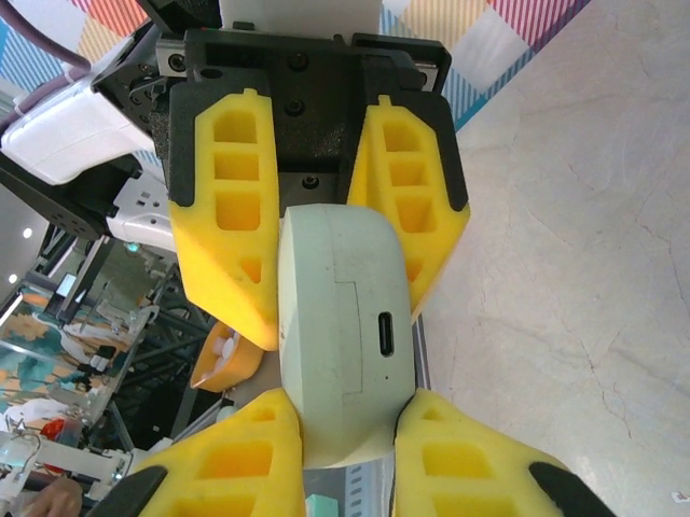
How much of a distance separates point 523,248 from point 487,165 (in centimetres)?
15.7

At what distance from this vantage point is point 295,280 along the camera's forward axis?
8.1 cm

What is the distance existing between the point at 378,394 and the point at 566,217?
0.368 meters

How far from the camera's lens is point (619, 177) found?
14.03 inches

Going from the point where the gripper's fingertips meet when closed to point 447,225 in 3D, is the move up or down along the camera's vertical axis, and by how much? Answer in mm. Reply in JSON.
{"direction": "up", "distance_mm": 44}

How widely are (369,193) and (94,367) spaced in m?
3.728

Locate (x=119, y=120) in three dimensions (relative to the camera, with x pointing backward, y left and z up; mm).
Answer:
(-273, 143, 91)

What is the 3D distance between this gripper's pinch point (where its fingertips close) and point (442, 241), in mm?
48

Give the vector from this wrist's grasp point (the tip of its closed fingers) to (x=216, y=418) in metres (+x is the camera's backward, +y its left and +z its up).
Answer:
(-0.741, 0.246, -0.278)

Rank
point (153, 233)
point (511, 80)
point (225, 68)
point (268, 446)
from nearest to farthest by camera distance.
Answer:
1. point (268, 446)
2. point (225, 68)
3. point (153, 233)
4. point (511, 80)

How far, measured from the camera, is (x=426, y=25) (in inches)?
23.03

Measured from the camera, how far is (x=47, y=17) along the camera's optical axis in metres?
0.600

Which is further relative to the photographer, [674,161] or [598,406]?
[674,161]

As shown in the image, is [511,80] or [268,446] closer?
[268,446]

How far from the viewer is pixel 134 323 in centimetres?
339.4

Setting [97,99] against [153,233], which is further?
[153,233]

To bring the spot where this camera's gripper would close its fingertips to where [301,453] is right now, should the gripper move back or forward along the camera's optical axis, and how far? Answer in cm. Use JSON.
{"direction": "back", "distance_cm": 2.6}

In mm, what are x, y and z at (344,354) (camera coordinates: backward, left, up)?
(-79, -1, -18)

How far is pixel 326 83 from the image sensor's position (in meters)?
0.133

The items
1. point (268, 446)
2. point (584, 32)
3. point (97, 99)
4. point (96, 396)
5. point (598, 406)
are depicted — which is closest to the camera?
point (268, 446)

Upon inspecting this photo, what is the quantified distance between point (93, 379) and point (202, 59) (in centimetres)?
371.7

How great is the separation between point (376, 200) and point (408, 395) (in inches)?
2.06

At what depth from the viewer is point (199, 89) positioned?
11.1cm

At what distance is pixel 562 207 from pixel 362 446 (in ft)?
1.251

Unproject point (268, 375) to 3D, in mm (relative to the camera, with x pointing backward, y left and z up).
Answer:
(-757, 127, -206)

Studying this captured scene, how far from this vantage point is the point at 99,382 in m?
3.219

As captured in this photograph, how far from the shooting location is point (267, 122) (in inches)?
4.29
